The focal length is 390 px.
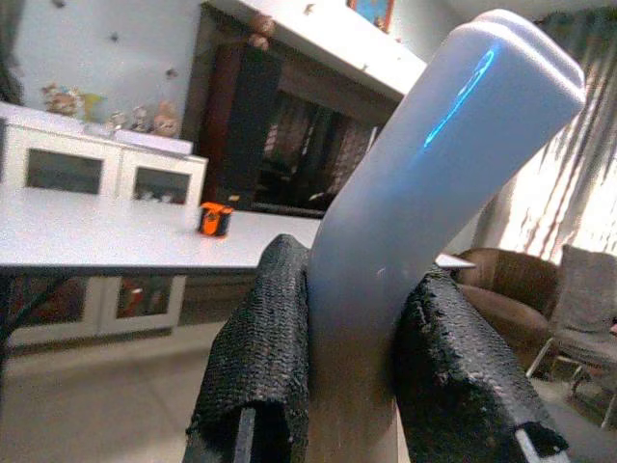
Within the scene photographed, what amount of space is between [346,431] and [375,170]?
52 mm

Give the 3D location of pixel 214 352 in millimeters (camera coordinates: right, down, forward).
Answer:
(-15, 19, 61)

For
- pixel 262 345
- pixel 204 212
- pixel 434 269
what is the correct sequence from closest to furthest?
pixel 262 345 → pixel 434 269 → pixel 204 212

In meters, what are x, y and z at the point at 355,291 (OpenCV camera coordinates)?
(0.008, 0.011, 0.071)

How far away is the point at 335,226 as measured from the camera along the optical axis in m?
0.07

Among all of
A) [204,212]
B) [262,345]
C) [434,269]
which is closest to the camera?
[262,345]

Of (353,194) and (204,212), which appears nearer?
(353,194)

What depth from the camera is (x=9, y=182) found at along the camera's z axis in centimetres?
117.8

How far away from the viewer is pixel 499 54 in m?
0.06

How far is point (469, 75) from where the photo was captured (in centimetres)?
6.5

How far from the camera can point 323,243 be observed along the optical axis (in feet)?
0.25

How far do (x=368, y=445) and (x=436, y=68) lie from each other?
0.243 ft

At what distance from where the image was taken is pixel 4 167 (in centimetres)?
116.6

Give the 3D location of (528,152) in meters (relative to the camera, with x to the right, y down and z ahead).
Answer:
(0.039, -0.013, 0.068)

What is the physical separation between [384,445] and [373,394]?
13 mm

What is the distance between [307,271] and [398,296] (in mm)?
19

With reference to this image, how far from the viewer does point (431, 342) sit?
0.200ft

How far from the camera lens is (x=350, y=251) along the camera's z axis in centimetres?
7.0

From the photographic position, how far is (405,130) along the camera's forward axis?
0.226 ft

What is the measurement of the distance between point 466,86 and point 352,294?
4.1cm

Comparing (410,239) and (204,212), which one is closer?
(410,239)

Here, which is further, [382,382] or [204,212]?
[204,212]

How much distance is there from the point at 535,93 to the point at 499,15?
0.02 meters
